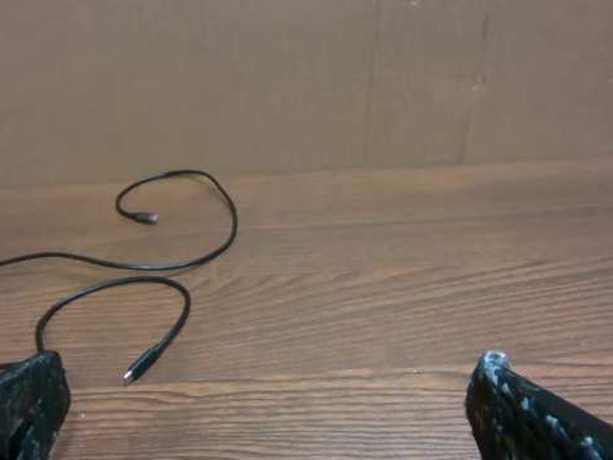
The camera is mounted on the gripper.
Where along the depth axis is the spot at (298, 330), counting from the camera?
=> It's about 338 millimetres away.
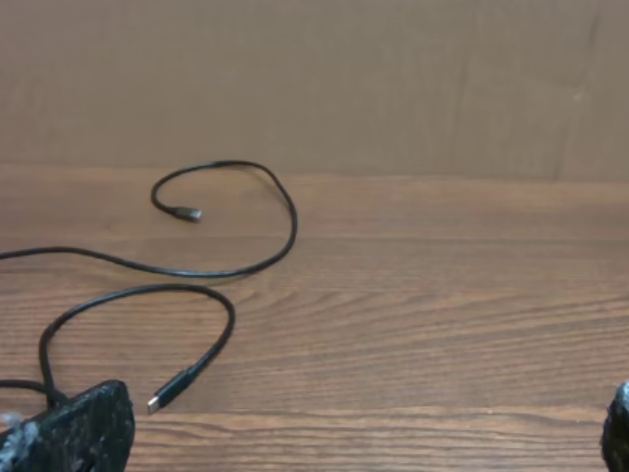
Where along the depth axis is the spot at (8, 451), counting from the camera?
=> It's about 70 millimetres away.
